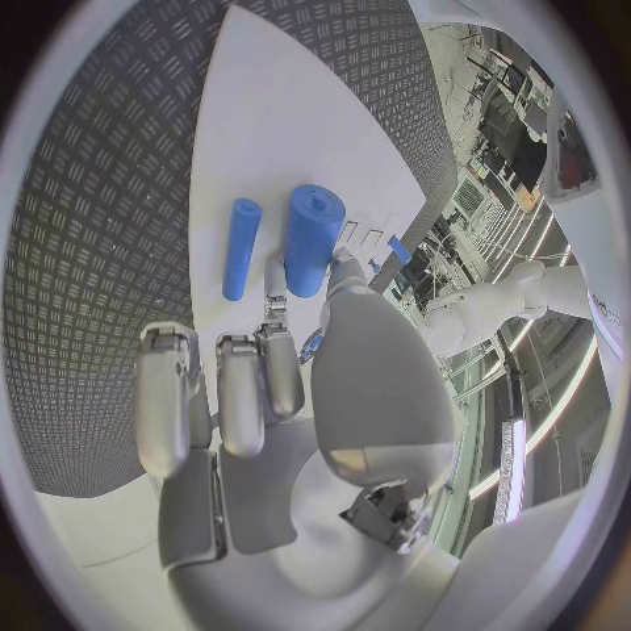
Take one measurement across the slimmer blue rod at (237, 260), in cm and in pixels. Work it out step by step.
Real size: about 4.9 cm
Edges: (231, 300), (248, 200)
Size in the image = sqrt((248 - 231)^2 + (300 - 200)^2) = 101 px
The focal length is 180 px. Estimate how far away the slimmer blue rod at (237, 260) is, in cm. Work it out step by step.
Distance from the camera = focal length * real size / size in the image = 180 * 4.9 / 101 = 8.7 cm
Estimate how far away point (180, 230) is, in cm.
7.3
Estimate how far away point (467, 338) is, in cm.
30.1
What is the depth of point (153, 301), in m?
0.083
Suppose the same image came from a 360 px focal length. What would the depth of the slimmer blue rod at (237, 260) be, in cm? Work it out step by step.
Distance from the camera = focal length * real size / size in the image = 360 * 4.9 / 101 = 17.5 cm
